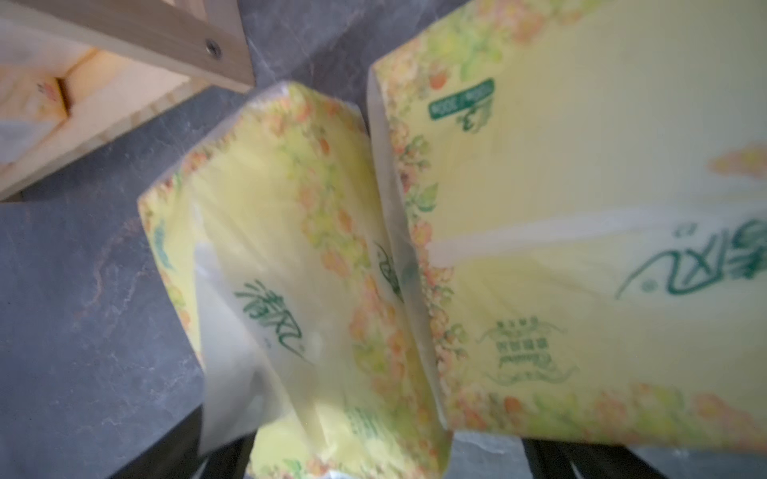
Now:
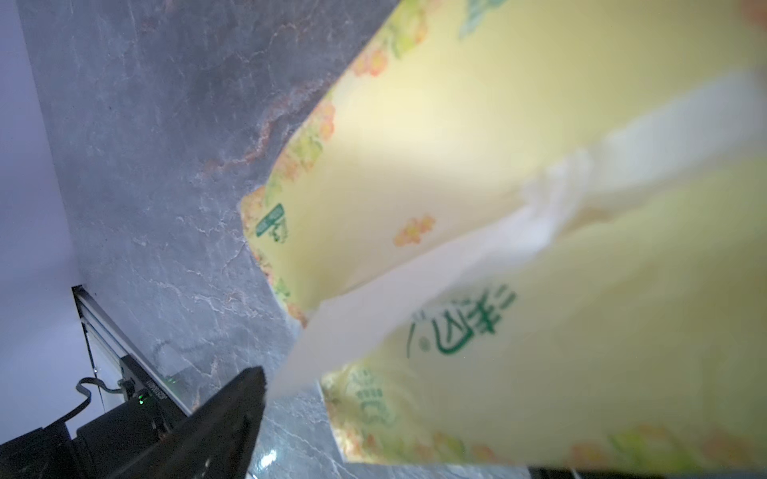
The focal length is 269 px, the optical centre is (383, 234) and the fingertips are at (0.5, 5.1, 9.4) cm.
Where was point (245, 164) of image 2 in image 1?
[96, 302]
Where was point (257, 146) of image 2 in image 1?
[98, 288]
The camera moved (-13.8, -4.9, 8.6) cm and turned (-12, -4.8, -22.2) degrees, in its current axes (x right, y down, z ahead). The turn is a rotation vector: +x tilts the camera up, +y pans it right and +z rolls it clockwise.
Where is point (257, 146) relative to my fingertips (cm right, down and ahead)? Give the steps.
Same point in image 1: (98, 288)
Lens distortion: small
Corrected for the turn = (98, 288) rotated by (12, 4.8, 22.2) degrees = (147, 130)
Shift in x = 147 - 257 = -110 px
Pixels from centre = 147 - 383 = -236 px
Depth = (focal length * move right - pixels from centre * move ahead) / shift = (269 * (-13.8) - (-236) * 8.6) / (-110) = (-3712.2 - (-2029.6)) / (-110) = -1682.6 / (-110) = 15.3 cm
Right of the camera ~ -7.2 cm
Down from the camera ~ -4.7 cm
Offset = (right, down, depth) - fingertips = (-7.2, -4.7, 15.3) - (0.5, 5.1, 9.4) = (-7.7, -9.8, 5.9) cm
Would closing now pinch that exact spot? no
